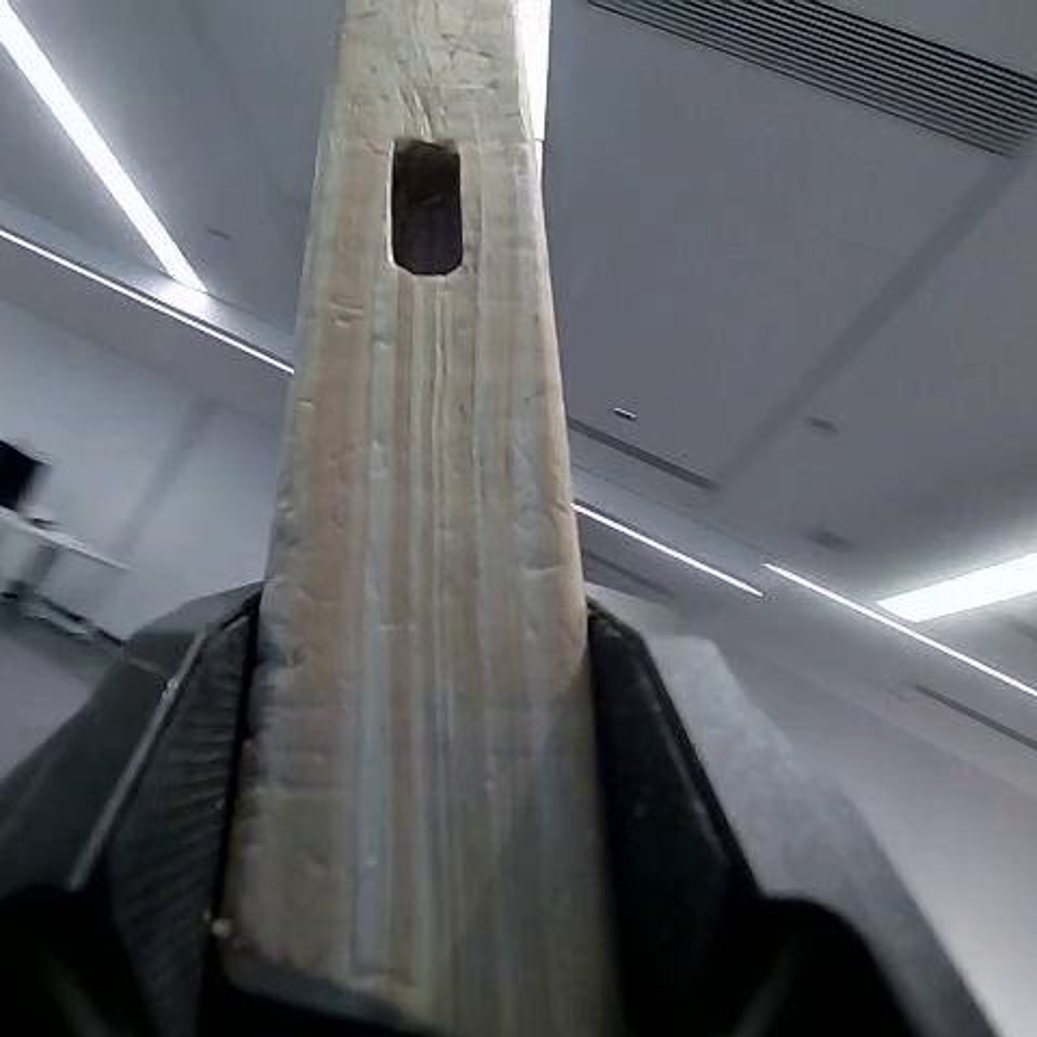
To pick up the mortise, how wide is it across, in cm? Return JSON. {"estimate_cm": 1.2}
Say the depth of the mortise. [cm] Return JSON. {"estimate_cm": 11.1}
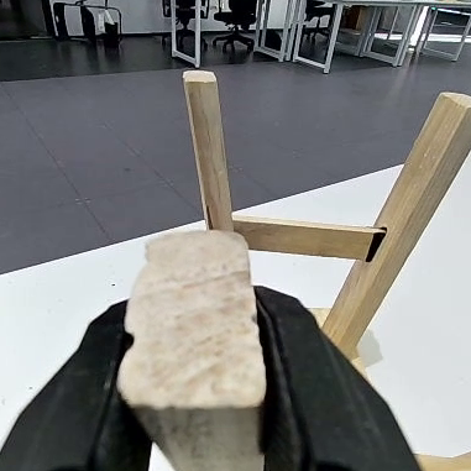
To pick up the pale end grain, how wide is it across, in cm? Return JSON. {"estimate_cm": 2.4}
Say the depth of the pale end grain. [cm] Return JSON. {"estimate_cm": 6.5}
